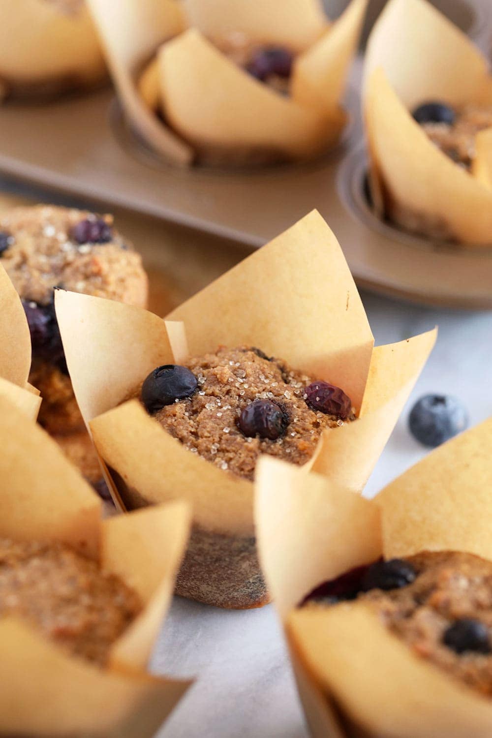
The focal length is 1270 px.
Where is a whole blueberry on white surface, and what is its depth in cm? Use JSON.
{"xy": [437, 419], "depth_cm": 38.6}
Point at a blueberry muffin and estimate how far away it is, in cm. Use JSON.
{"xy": [244, 408], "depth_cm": 31.2}
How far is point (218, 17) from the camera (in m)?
0.51
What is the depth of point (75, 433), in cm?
39.3
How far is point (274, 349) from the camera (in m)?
0.34
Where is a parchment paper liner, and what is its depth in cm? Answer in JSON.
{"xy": [235, 314], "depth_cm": 33.9}
